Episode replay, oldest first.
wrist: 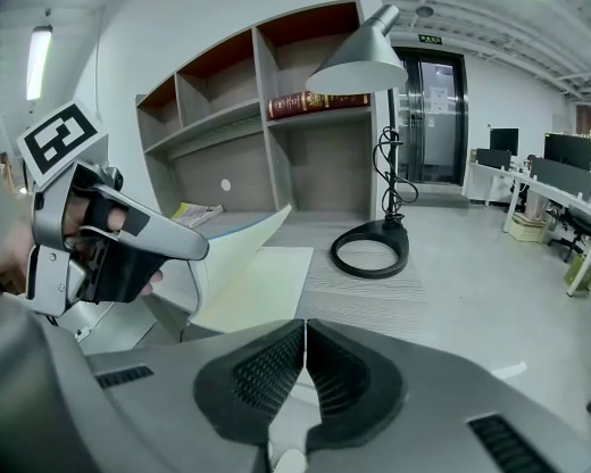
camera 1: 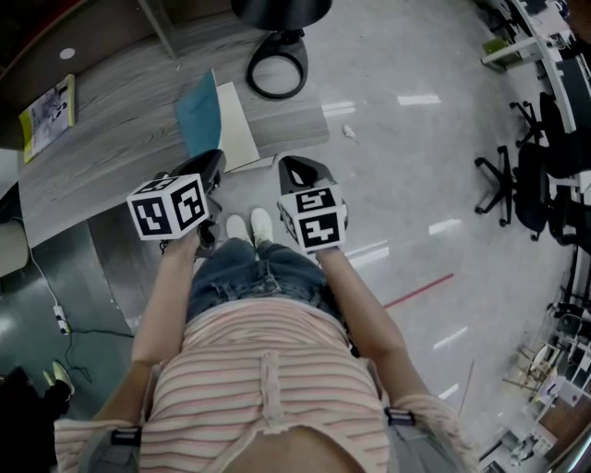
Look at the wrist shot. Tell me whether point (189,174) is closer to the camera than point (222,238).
no
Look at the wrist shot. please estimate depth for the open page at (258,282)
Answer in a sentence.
The depth of the open page at (258,282) is 28.2 centimetres.
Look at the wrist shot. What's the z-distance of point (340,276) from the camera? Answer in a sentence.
Point (340,276) sits 27.1 centimetres from the camera.
